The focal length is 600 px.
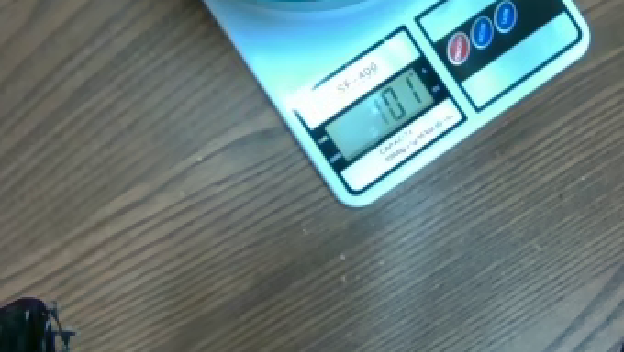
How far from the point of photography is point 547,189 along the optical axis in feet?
0.978

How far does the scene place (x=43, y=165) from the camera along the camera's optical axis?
31.1cm

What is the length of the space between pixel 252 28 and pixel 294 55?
2.5 centimetres

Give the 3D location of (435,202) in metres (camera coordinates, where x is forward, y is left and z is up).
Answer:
(0.301, -0.063, -0.013)

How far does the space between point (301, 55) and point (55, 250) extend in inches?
6.17

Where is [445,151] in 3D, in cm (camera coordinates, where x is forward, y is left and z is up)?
(28.8, -6.5, 1.2)

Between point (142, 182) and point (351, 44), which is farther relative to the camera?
point (142, 182)

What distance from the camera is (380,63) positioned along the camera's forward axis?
0.933ft

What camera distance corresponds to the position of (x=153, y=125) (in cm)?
30.9

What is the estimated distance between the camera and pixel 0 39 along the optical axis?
31.5 centimetres

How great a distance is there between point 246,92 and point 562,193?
16.9 cm

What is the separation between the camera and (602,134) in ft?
0.978

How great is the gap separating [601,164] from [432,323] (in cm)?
11.8

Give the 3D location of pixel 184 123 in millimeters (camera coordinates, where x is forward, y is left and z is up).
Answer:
(308, 65, 27)

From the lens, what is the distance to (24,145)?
31.2 centimetres

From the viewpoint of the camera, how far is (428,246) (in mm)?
300

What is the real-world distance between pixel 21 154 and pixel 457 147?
223mm

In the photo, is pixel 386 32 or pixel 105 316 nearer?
pixel 386 32

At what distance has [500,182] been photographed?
0.299 m

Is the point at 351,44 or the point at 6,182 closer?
the point at 351,44
